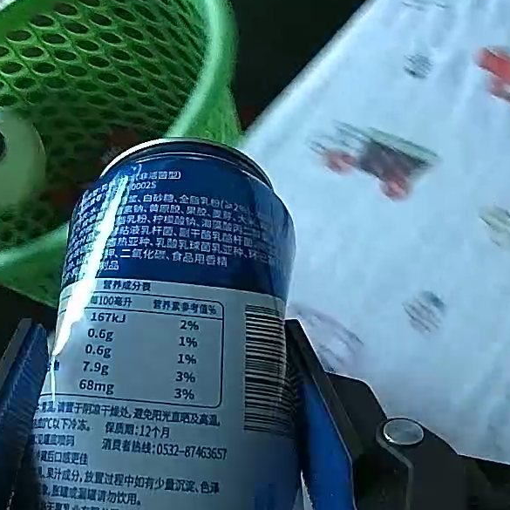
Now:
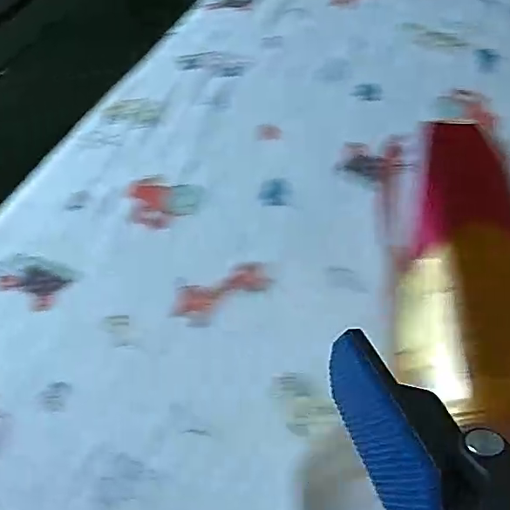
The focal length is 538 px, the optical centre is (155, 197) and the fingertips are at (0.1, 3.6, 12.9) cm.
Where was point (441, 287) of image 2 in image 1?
out of view
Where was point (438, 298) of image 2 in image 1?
out of view
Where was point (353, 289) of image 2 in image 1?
out of view
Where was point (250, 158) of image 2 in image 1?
out of view
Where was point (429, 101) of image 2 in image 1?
out of view
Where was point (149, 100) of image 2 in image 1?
out of view
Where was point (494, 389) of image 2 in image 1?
out of view
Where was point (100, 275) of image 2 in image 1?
[463, 157]
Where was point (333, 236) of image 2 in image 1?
out of view
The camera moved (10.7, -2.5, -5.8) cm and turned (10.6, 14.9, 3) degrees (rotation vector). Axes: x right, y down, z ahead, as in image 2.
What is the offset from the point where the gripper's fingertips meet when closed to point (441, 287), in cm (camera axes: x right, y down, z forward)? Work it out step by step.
Same point in image 1: out of view, so can't triangulate
Estimated depth ≈ 16.5 cm
Right of the camera ≈ 9.9 cm
Down from the camera ≈ 3.1 cm
Offset = (right, down, depth) - fingertips = (9.9, 3.1, 16.5) - (0.1, 3.6, 12.9) = (9.8, -0.5, 3.6) cm
Would the fingertips close on that exact spot? no
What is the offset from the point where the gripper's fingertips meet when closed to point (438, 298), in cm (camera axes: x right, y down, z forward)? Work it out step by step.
Same point in image 1: out of view, so can't triangulate
Estimated depth ≈ 16.4 cm
Right of the camera ≈ 9.7 cm
Down from the camera ≈ 3.5 cm
Offset = (right, down, depth) - fingertips = (9.7, 3.5, 16.4) - (0.1, 3.6, 12.9) = (9.6, -0.1, 3.5) cm
Would the fingertips close on that exact spot? no
